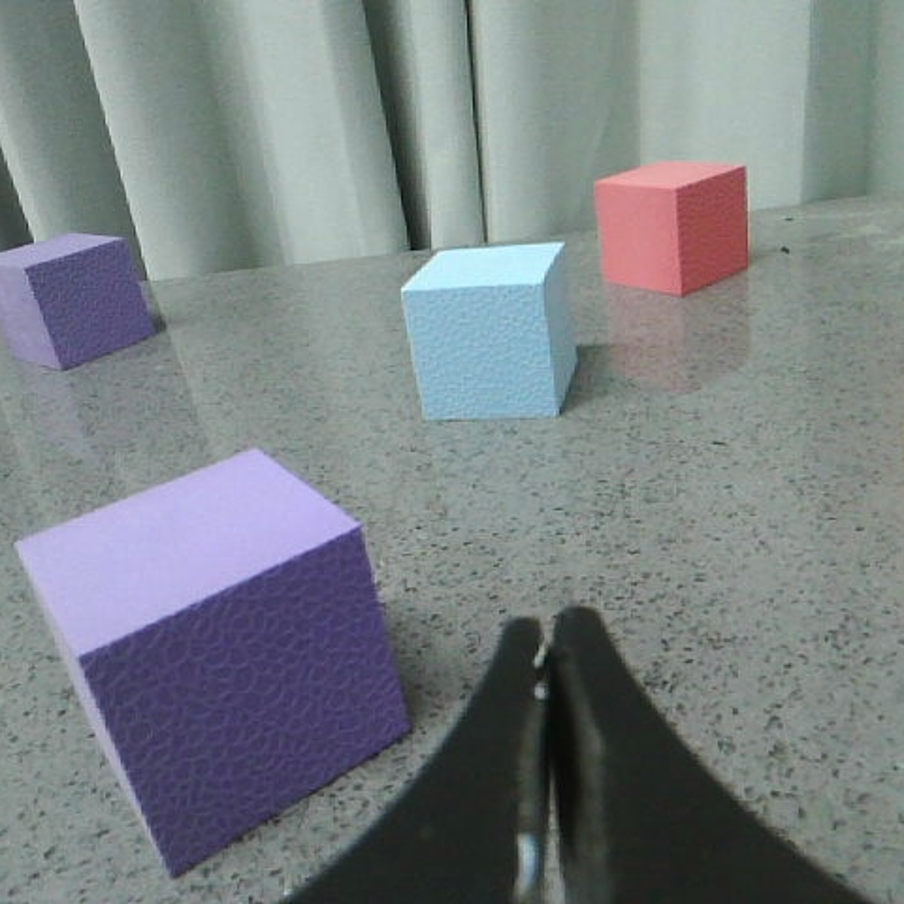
Question: Were the red cube @ (673,226) swapped with the purple cube @ (221,639), would the red cube @ (673,226) move toward the left side of the frame?
Answer: Yes.

Question: If the purple cube @ (221,639) gets towed away from the middle of the image, which side goes last, left or right?
Answer: Right.

Question: Of the red cube @ (673,226) and the purple cube @ (221,639), is the purple cube @ (221,639) the one that isn't nearer the camera?
Answer: No.

